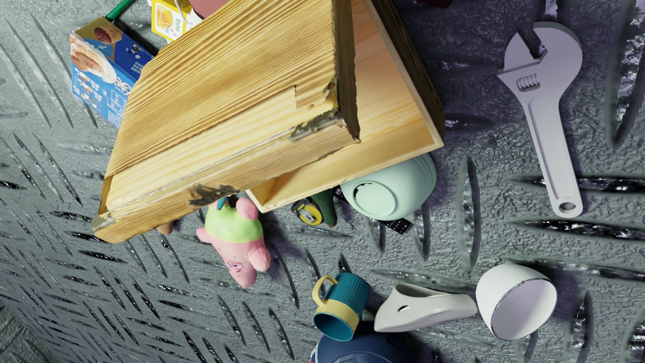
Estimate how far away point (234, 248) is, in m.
0.89
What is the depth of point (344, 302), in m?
0.86
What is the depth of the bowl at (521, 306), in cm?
70.3
